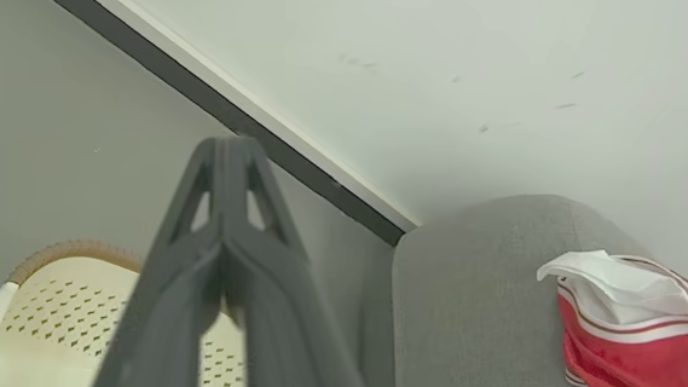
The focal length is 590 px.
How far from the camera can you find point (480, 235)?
2.348ft

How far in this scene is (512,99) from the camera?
0.764m

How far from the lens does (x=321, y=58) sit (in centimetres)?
71.7

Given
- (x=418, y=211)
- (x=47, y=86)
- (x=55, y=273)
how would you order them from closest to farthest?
(x=55, y=273) < (x=47, y=86) < (x=418, y=211)

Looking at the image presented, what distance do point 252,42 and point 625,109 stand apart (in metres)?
0.461

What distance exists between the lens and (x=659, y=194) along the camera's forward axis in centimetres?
88.1

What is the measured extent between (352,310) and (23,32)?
548 millimetres

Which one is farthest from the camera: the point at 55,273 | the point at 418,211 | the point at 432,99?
the point at 418,211

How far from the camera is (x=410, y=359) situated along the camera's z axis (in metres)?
0.678

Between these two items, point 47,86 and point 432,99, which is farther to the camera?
point 432,99

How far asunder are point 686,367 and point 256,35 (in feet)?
1.711

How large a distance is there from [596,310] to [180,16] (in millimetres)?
525

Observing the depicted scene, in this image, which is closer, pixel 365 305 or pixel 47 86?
pixel 47 86

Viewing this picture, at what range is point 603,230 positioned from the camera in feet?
2.276

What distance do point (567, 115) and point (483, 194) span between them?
0.162 meters

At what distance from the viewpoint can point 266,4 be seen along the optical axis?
26.01 inches

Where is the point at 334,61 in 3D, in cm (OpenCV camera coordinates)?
(-1.0, -16.4, 72.0)

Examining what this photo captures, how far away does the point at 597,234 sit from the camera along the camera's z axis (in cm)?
68.5

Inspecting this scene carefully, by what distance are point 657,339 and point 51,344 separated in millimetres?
515

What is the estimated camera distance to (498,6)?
0.670m

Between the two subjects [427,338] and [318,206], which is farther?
[318,206]

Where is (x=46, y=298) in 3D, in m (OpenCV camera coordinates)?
(-0.232, 0.085, 0.434)

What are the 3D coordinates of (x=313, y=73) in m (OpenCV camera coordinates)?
(-0.036, -0.152, 0.733)
